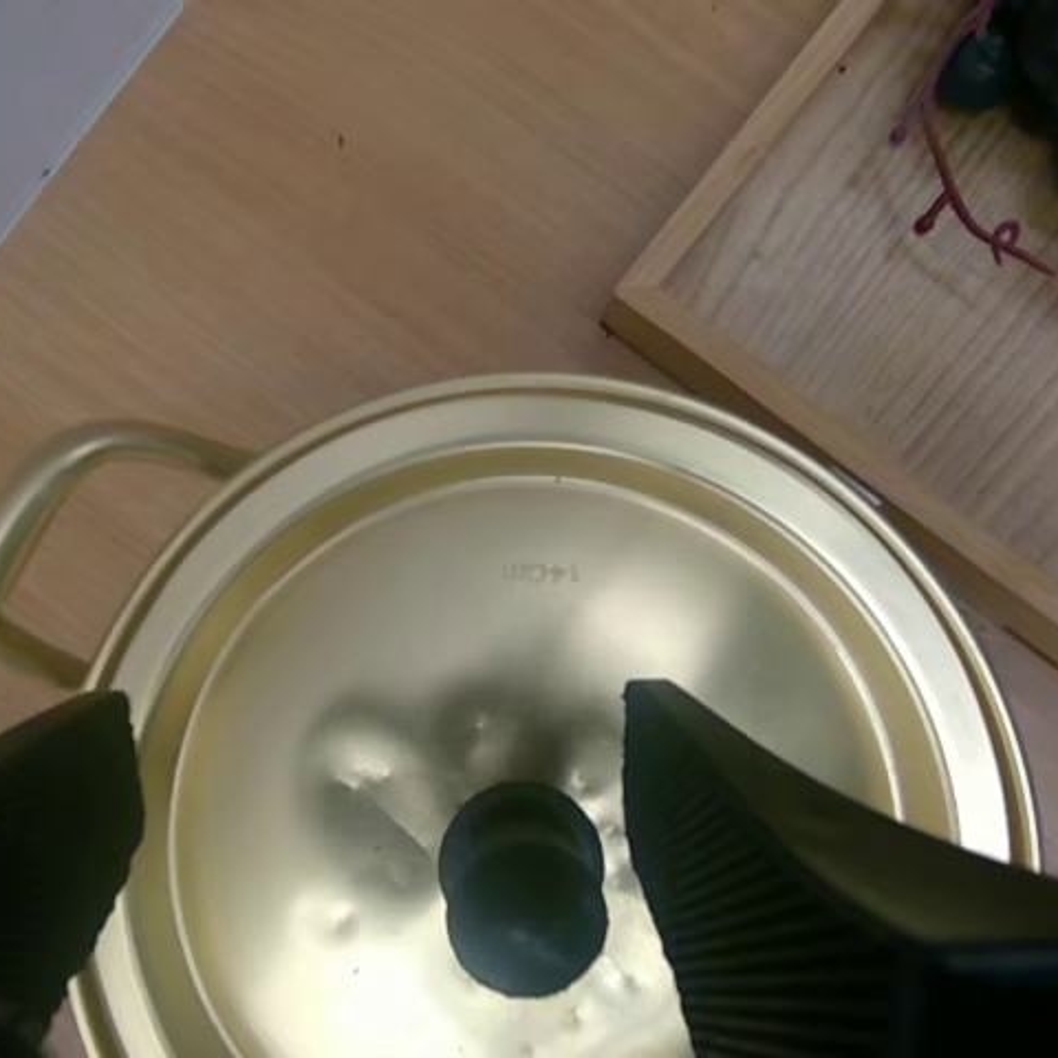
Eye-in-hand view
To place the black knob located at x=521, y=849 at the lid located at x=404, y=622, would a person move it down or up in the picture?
up
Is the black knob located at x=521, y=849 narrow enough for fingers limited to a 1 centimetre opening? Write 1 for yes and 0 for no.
0
